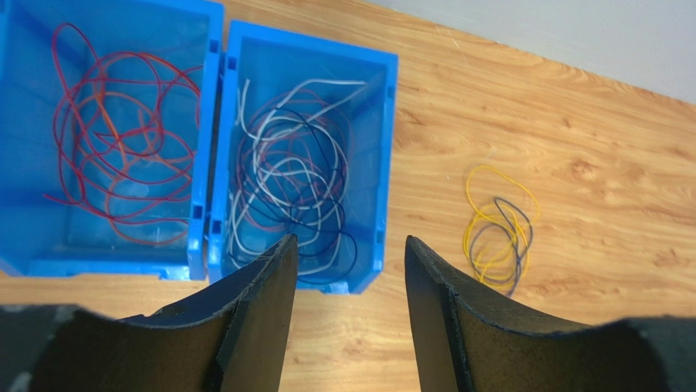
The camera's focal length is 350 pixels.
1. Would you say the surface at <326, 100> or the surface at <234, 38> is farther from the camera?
The surface at <326, 100>
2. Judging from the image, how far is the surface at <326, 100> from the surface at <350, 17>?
4.5 inches
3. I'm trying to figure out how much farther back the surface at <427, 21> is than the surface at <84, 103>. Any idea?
4.8 inches
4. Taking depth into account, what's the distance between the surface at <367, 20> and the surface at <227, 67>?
8.9 inches
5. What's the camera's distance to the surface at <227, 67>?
11.4 inches
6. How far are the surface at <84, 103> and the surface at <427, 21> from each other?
16.1 inches
